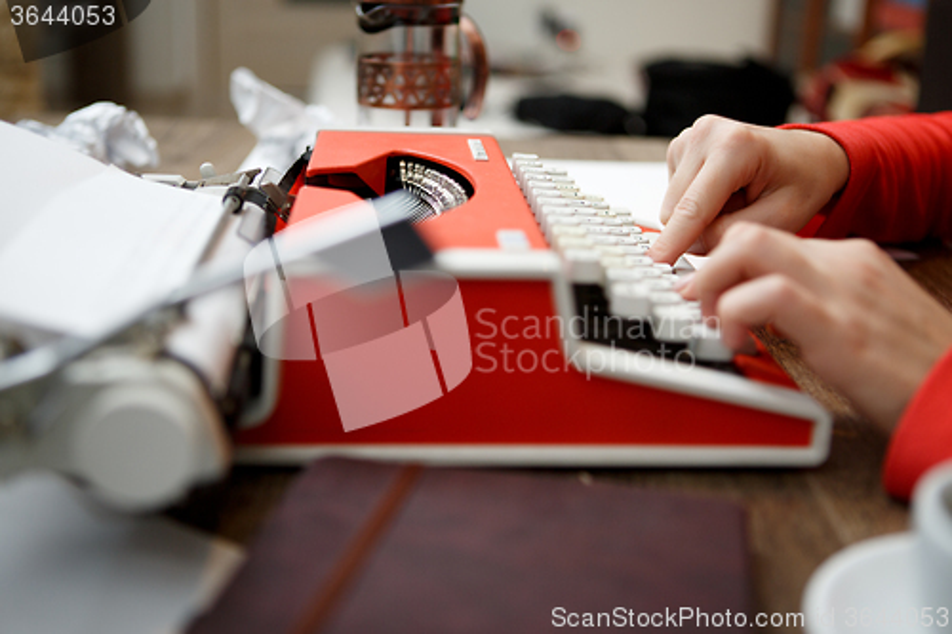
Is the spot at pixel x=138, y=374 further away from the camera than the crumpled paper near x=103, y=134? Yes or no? No.
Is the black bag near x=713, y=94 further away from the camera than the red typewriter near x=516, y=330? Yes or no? Yes.
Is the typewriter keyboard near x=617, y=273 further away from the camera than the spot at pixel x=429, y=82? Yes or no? No.
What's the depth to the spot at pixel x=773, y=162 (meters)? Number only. 0.715
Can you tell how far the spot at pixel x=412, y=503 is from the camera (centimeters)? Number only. 49.0
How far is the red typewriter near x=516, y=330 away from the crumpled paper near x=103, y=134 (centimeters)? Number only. 39.9
